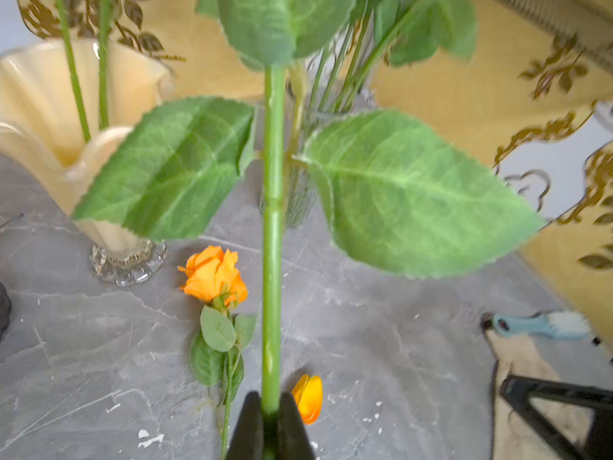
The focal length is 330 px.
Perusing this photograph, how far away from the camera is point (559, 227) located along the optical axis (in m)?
0.605

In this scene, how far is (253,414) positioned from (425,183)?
0.068 metres

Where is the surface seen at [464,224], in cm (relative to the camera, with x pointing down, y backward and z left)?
(-0.1, -7.6, -3.3)

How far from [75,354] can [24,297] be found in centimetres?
9.1

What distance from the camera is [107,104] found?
0.901 feet

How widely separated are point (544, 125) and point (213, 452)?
653 mm

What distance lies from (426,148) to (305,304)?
0.370m

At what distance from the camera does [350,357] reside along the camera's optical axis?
412 mm

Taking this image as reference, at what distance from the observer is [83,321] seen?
337 millimetres

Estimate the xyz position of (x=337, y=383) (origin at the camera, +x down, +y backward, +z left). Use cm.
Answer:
(16.7, -38.9, -3.4)

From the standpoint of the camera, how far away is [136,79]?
0.258 meters

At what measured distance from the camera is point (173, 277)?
15.64 inches

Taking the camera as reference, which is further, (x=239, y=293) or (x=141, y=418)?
(x=239, y=293)

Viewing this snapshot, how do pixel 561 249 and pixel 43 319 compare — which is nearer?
pixel 43 319

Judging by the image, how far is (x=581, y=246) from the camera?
0.590m

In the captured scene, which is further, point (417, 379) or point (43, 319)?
point (417, 379)

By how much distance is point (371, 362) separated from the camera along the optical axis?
0.417 meters
